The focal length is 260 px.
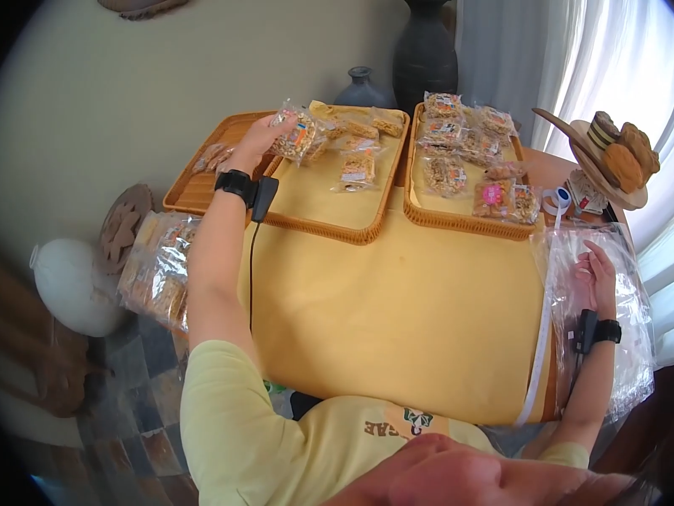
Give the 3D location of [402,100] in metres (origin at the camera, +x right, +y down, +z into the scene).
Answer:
(0.368, -0.880, 1.268)

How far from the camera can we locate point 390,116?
506mm

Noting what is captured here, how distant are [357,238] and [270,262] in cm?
15.7

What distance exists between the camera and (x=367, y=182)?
0.44 metres

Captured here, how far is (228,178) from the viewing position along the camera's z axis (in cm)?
32.6

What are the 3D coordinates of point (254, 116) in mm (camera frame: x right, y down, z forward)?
(-239, -383, 632)

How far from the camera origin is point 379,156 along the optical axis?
0.49 meters

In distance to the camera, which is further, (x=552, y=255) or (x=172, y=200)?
(x=172, y=200)

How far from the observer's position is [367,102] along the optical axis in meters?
1.18

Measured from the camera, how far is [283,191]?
1.661 feet

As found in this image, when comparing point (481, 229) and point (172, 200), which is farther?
point (172, 200)

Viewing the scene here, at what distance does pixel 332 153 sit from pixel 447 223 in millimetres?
279

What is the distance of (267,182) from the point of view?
0.37m

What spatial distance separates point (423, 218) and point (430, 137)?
0.582 ft

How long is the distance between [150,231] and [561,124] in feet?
2.78

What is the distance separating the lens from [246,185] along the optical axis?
0.34 metres

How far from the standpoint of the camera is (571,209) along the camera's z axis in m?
0.36

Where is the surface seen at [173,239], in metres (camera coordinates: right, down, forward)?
(-0.297, -0.023, 0.399)

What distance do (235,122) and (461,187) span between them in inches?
24.80

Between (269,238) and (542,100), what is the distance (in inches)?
54.47

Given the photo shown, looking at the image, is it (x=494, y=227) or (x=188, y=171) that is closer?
(x=494, y=227)
